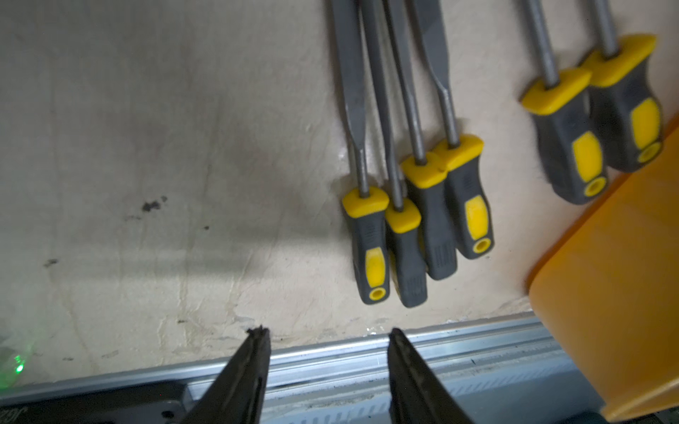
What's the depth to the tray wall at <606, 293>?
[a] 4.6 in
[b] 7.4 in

[a]

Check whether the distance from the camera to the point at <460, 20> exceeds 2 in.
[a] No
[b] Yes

[b]

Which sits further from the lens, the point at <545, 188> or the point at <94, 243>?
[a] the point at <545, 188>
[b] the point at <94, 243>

[a]

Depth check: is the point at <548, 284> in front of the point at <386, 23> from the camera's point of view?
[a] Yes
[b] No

[b]

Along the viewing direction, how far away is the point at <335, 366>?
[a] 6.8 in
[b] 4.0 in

[a]

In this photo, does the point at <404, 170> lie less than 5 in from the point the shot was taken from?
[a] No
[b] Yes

[b]

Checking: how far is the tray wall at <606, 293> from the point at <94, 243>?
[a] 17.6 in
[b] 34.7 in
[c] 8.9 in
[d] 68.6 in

[c]

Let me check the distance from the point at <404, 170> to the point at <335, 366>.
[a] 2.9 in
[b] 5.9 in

[b]

